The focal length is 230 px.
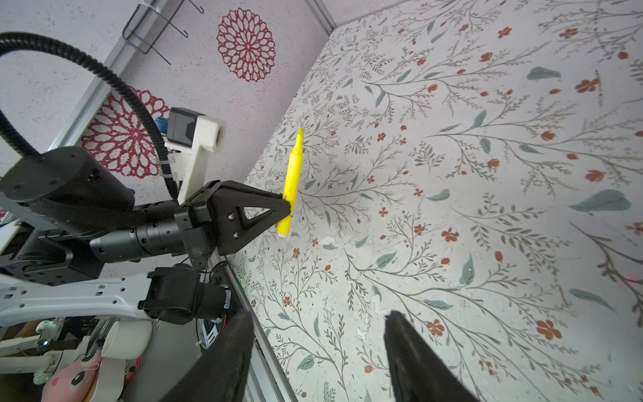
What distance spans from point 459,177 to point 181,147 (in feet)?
1.046

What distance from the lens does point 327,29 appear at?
76.0 centimetres

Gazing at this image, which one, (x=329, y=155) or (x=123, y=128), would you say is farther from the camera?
(x=123, y=128)

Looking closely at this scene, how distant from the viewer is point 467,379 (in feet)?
0.676

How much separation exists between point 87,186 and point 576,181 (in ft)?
1.436

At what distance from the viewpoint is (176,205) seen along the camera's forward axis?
0.240 metres

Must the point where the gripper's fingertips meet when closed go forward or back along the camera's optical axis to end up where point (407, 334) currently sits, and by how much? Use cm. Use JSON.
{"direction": "back", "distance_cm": 1.7}

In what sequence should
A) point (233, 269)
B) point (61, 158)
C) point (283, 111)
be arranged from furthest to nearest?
point (283, 111) > point (233, 269) > point (61, 158)

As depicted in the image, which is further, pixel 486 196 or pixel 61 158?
pixel 486 196

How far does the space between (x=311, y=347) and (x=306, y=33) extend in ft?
2.687

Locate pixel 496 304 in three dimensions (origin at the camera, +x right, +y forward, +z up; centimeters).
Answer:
(16.9, 21.4, -9.7)

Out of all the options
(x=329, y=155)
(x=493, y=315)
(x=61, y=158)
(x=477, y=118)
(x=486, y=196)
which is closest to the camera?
(x=61, y=158)

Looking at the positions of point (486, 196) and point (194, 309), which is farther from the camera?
point (194, 309)

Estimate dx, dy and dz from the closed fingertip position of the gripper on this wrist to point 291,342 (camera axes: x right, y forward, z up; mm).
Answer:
(-41, 249, -161)

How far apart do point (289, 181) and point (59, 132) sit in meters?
0.586

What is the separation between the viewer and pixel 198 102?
0.620 meters

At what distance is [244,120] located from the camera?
2.313 ft

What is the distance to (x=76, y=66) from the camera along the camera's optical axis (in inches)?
18.79

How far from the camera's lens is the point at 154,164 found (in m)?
0.602

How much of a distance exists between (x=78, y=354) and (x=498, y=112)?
157.5cm

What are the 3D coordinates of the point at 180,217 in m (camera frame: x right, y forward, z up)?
(-0.128, 0.206, -0.019)

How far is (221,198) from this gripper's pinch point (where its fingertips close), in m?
0.175

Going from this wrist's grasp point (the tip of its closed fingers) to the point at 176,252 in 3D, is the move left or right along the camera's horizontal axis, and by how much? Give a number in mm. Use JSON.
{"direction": "left", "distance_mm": 153}

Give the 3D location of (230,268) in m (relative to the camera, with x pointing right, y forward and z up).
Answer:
(-0.211, 0.535, -0.162)

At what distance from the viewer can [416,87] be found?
38.9 cm

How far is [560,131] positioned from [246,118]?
695 mm

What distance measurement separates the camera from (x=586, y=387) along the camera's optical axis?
165mm
